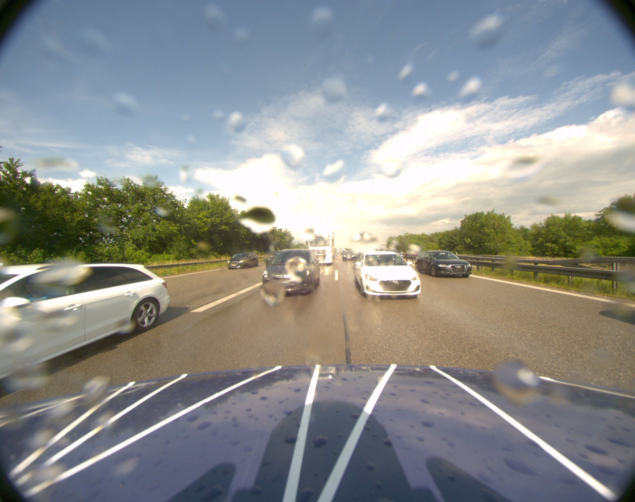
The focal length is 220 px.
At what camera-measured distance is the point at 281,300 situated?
746 cm

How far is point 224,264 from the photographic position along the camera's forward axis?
82.5 feet

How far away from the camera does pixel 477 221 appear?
6272 centimetres

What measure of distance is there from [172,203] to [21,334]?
26.1 m

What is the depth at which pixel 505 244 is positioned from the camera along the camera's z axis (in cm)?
4852

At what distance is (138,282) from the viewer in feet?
14.7

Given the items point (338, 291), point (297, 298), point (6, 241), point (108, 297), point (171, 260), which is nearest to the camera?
point (108, 297)

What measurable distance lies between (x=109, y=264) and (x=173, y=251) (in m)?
6.68

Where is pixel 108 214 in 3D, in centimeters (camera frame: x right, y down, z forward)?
(-1829, -336, 1942)

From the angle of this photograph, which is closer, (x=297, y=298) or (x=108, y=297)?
(x=108, y=297)

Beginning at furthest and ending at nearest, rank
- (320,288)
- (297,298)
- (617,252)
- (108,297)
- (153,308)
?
1. (617,252)
2. (320,288)
3. (297,298)
4. (153,308)
5. (108,297)

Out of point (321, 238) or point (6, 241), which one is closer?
point (6, 241)

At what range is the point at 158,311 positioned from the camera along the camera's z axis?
4.83m

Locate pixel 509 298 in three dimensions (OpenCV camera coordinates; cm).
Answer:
(610, 143, 713)

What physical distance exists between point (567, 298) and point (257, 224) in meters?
44.5

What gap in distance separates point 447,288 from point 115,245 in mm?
25510

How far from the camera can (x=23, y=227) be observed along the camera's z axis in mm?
12847

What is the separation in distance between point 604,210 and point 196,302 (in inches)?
2379

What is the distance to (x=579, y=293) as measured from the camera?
739 centimetres

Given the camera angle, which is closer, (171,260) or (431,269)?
(431,269)

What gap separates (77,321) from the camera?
3227 millimetres

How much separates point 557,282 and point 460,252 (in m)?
58.2

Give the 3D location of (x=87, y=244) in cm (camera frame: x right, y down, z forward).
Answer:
(-1845, -67, 1778)
